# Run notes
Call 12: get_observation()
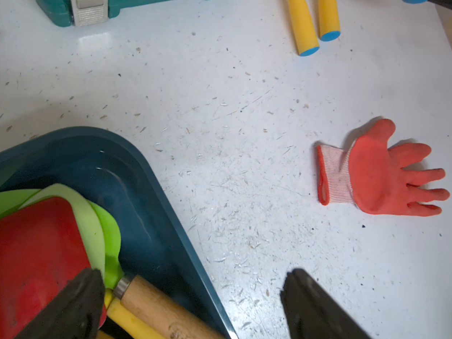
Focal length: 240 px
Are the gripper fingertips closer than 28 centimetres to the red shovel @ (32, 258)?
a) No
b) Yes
b) Yes
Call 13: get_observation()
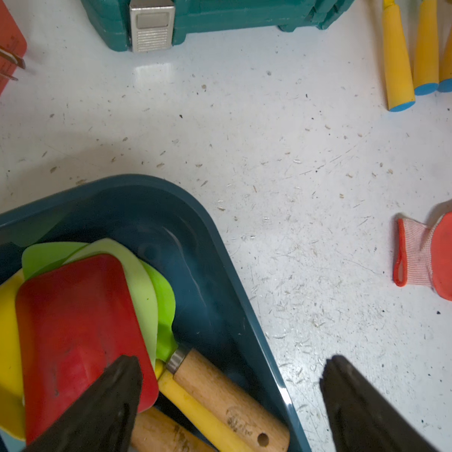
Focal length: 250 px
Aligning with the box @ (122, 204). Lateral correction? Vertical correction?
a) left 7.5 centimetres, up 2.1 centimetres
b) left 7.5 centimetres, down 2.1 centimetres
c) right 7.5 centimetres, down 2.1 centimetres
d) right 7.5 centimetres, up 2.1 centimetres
a) left 7.5 centimetres, up 2.1 centimetres
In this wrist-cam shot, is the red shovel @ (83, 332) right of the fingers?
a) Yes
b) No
b) No
